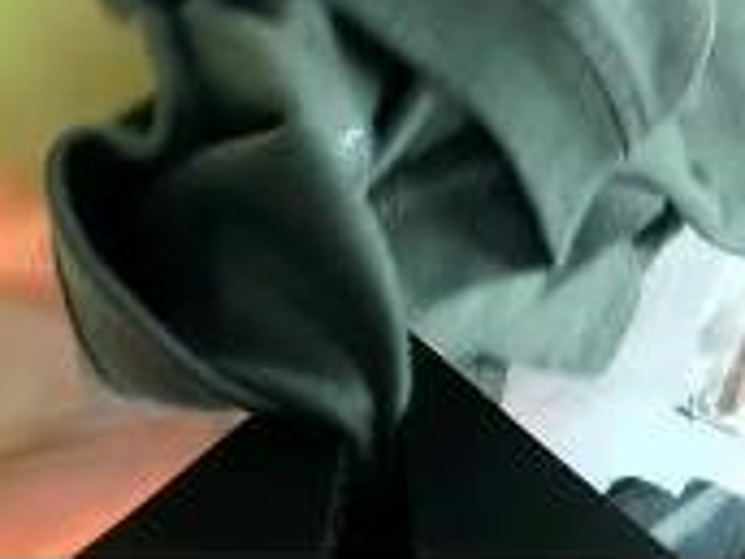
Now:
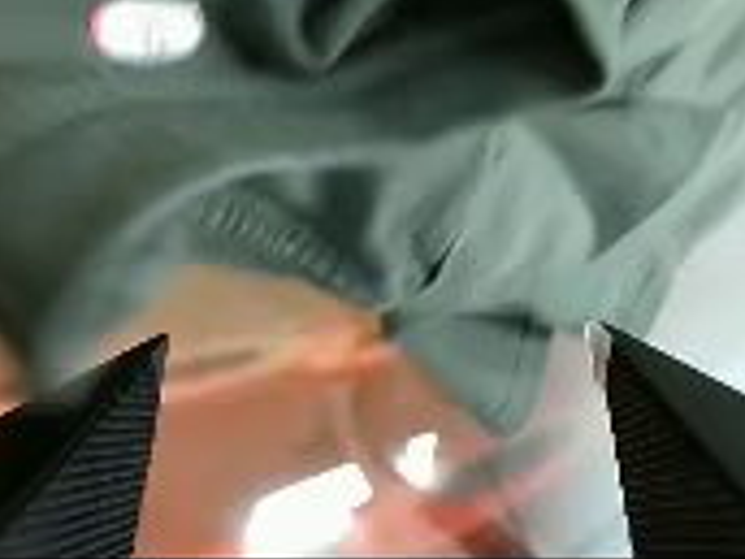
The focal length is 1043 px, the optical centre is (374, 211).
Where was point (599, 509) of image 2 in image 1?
hidden
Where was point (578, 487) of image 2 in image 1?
hidden
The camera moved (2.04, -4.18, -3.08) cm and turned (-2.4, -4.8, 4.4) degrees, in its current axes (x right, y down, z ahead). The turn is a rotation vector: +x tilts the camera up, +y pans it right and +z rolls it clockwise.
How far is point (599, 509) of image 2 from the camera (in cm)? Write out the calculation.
Same point in image 1: hidden, so can't triangulate
Depth ≈ 51.4 cm
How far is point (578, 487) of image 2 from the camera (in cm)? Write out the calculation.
Same point in image 1: hidden, so can't triangulate
Depth ≈ 48.5 cm
